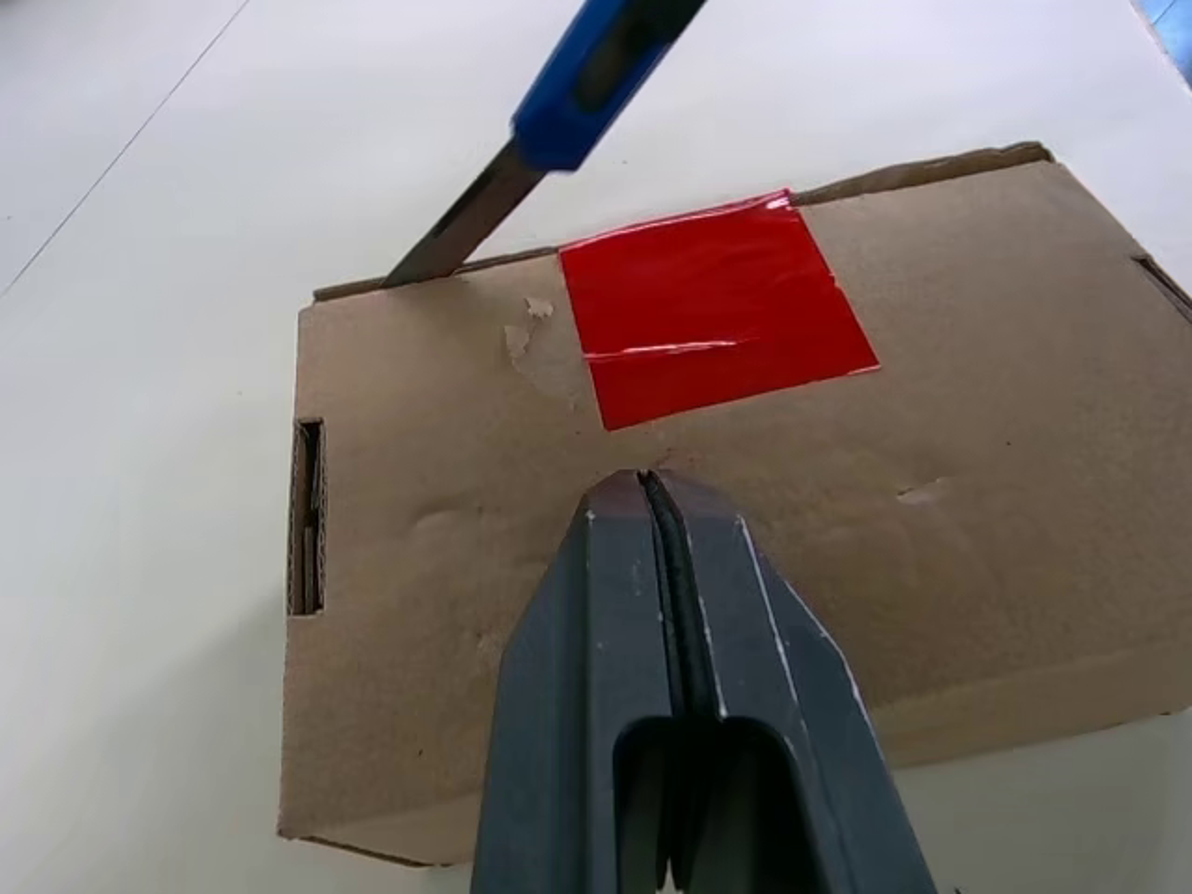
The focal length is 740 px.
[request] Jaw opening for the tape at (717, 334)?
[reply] The tape at (717, 334): about 0.044 metres.
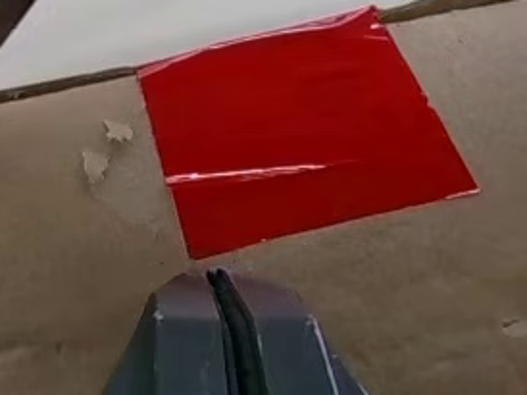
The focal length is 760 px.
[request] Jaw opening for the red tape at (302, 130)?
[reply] The red tape at (302, 130): about 0.045 metres.
